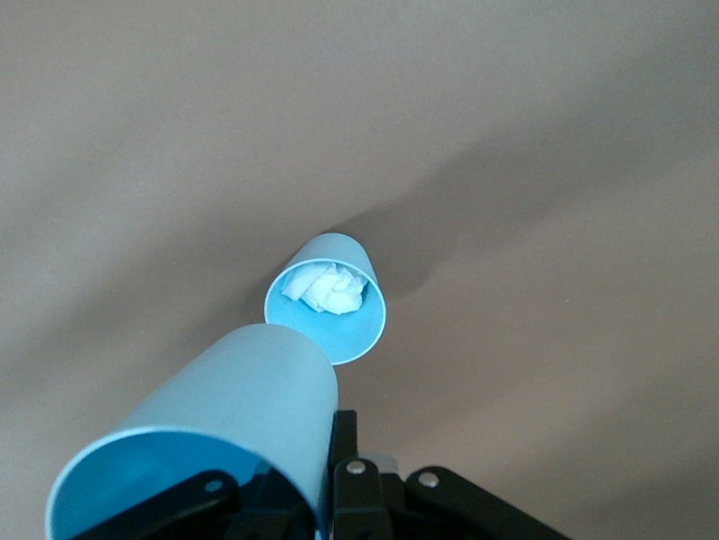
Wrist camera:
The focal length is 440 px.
Point (628, 290) has a depth from the camera of 0.355 metres.
Depth comparison of point (688, 393) and point (336, 153): the farther is point (688, 393).
Of point (480, 226) and point (461, 520), the one nearer the lens is point (461, 520).
The distance from the camera to point (192, 172) is 0.318 metres.
In the real scene, point (688, 393) and point (192, 172) are separated by 0.468 metres, point to point.
